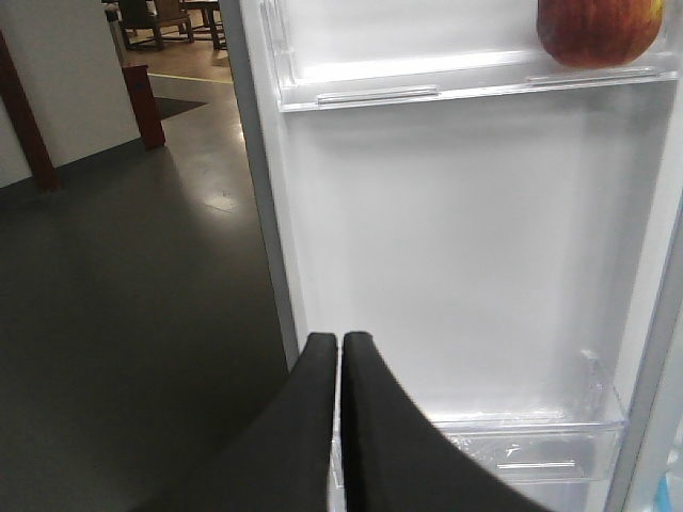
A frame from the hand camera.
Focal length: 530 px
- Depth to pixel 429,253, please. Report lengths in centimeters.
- Approx. 45.8 centimetres.
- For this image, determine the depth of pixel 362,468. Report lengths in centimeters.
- Approx. 7.0 centimetres.
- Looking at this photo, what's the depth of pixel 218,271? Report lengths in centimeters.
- Approx. 189.0 centimetres.
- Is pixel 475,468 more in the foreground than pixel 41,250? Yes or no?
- Yes.
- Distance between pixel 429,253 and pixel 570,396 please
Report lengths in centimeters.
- Approx. 21.2 centimetres.
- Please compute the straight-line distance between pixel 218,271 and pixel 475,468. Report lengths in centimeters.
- Approx. 188.0 centimetres.
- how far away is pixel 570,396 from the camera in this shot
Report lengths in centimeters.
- Approx. 52.2 centimetres.
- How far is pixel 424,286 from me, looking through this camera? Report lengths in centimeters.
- Approx. 47.5 centimetres.
